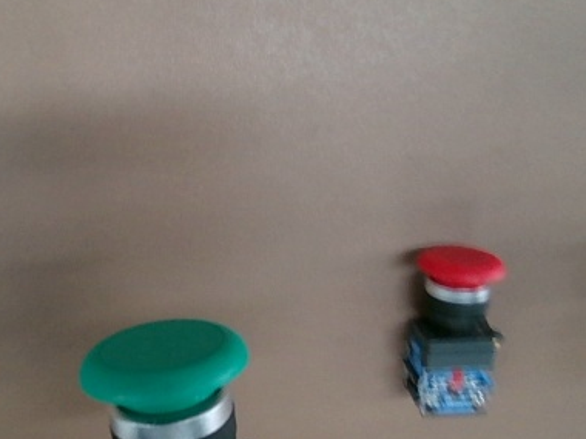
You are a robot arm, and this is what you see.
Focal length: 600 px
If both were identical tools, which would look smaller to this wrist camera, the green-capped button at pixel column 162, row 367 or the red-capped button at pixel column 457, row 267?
the red-capped button
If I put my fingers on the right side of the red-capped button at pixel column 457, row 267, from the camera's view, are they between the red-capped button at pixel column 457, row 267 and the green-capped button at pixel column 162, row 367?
no
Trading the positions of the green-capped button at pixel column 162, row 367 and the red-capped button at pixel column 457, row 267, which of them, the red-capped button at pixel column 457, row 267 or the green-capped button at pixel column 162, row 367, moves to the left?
the red-capped button
